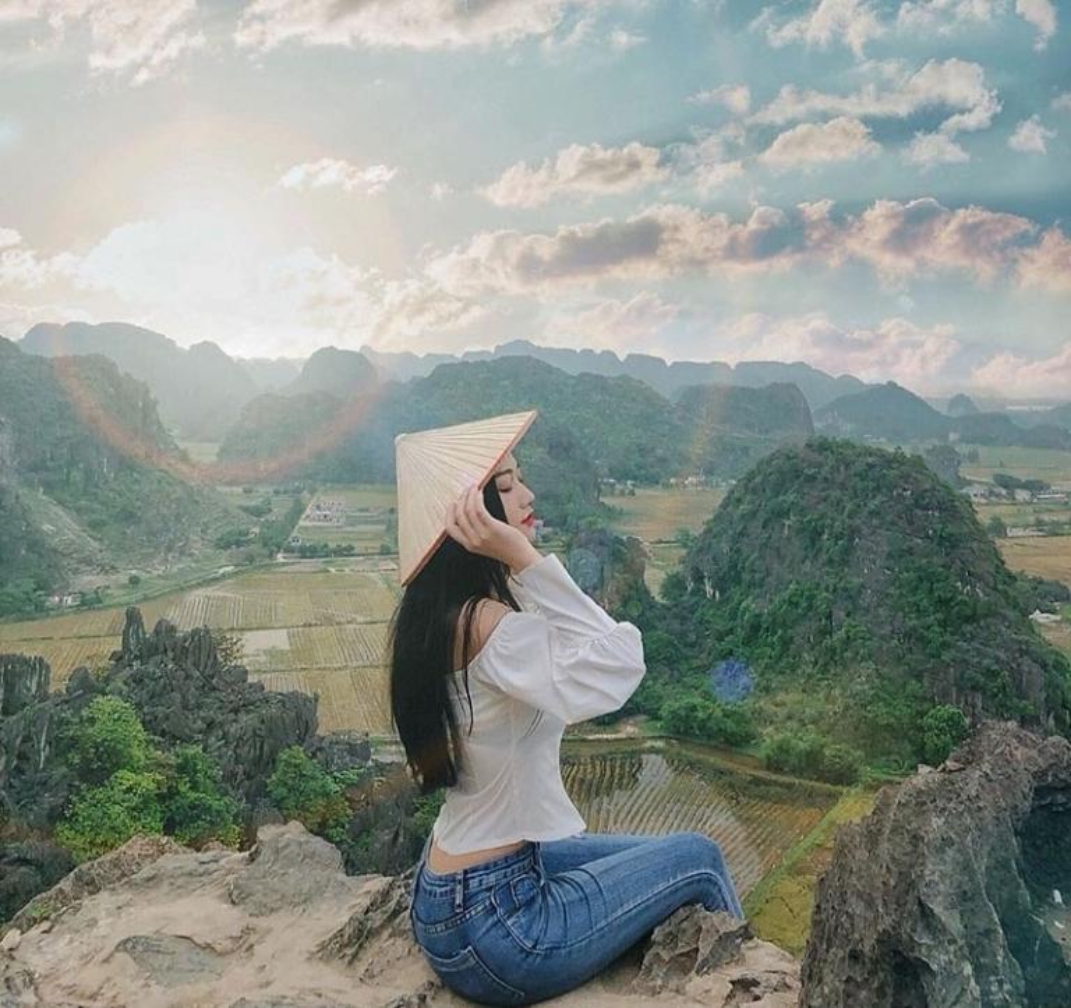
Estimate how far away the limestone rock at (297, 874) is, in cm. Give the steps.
Edges: (231, 879), (350, 880)
Real size ≈ 27.0 cm
Size in pixels = √((350 − 231)² + (880 − 879)²) = 119 px
Focal length ≈ 1000 px
Distance from the camera = focal length × real size ÷ size in pixels = 1000 × 27.0 ÷ 119 = 226.9 cm
